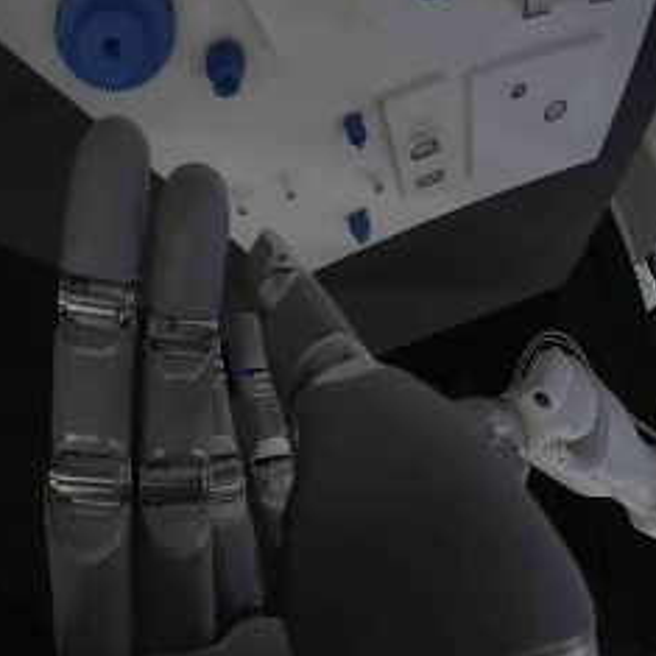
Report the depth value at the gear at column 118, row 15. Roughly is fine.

0.14 m

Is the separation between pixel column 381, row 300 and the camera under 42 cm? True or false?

false

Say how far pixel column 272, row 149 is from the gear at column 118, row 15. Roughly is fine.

0.14 m

